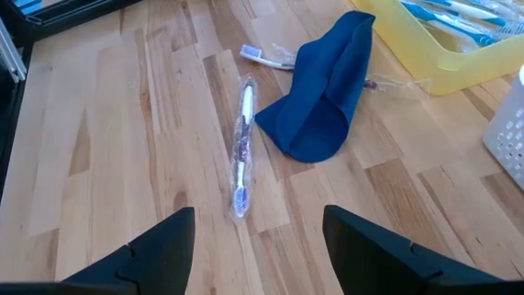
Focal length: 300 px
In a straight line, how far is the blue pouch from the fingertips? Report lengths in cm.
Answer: approx. 26.4 centimeters
